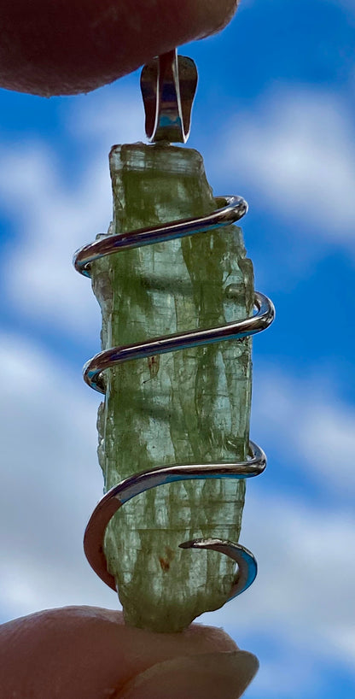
open gripper how much for the green mineral specimen in cm? Answer in a sentence. Answer: Width-wise, the green mineral specimen comes in at 1.1 cm.
What's the as-the-crow-flies distance from the coiled silver wire at pixel (162, 347) to the pendant bail loop at pixel (168, 96) in cm? Answer in a sentence. Answer: The estimated distance from the pendant bail loop at pixel (168, 96) to the coiled silver wire at pixel (162, 347) is 2.0 cm.
Planning a pinch grasp on the coiled silver wire: how wide is it in cm? Answer in a sentence. Answer: The width of the coiled silver wire is 1.5 cm.
How much length does the green mineral specimen have in cm? Answer in a sentence. Answer: The actual length of the green mineral specimen is close to 3.8 cm.
Looking at this picture, how long is the coiled silver wire in cm? Answer in a sentence. Answer: The object referred to as the coiled silver wire is roughly 3.0 cm long.
what is distance of the green mineral specimen to the camera
Use cm. Answer in a sentence. Answer: Along the camera's viewing axis, the green mineral specimen is 10.4 cm out.
